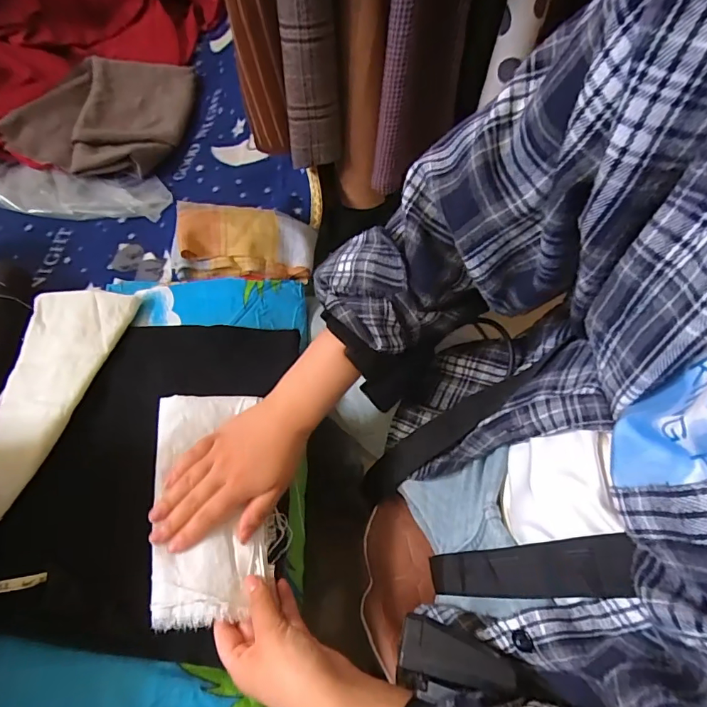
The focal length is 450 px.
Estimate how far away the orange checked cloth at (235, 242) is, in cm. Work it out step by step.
Edges: (173, 240), (314, 251)
True size ≈ 18.0 cm
Size in the image = √((314 - 173)² + (251 - 240)²) = 141 px
Distance from the camera = focal length × true size / size in the image = 450 × 18.0 / 141 = 57.4 cm
